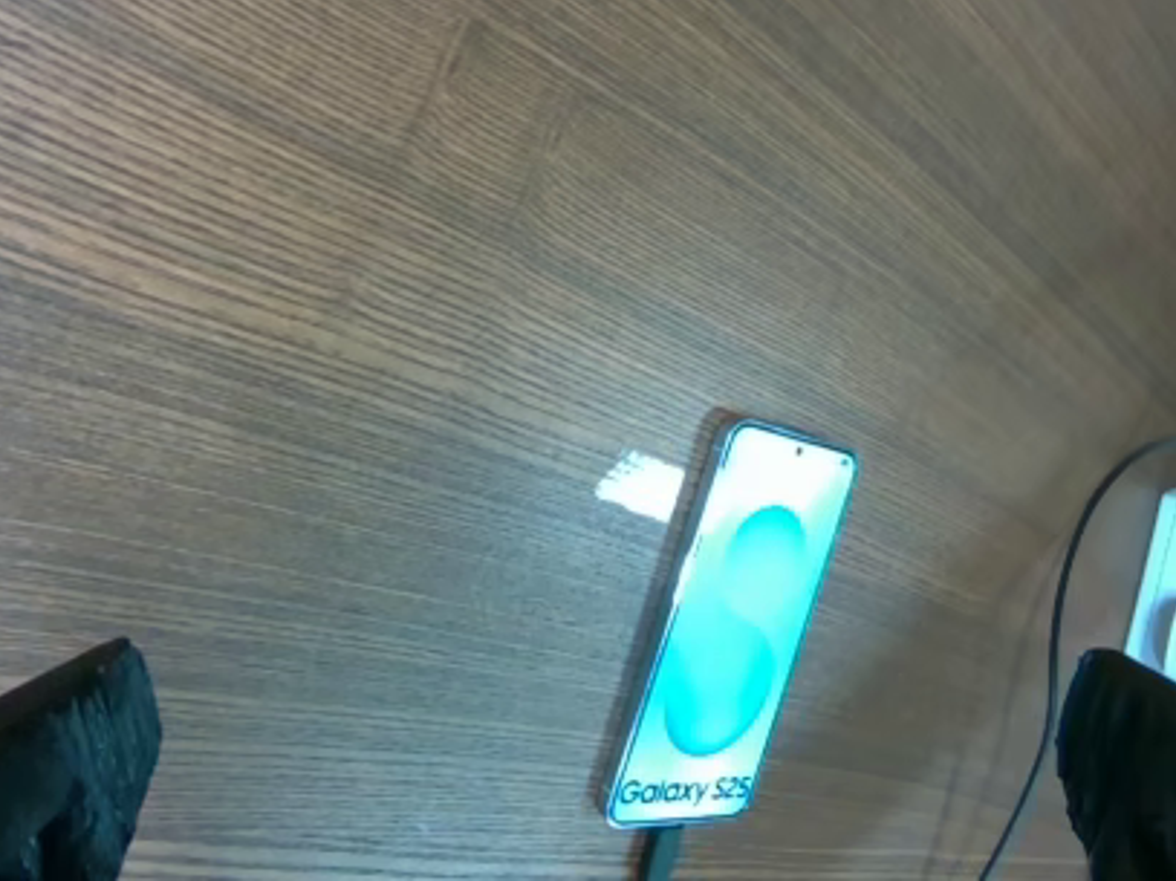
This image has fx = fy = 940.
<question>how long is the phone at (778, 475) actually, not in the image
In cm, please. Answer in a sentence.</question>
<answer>The true length of the phone at (778, 475), not its pixel size, is 14.5 centimetres.</answer>
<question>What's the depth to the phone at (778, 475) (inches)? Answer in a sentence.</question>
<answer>In this image, the depth of the phone at (778, 475) is roughly 13.0 inches.</answer>
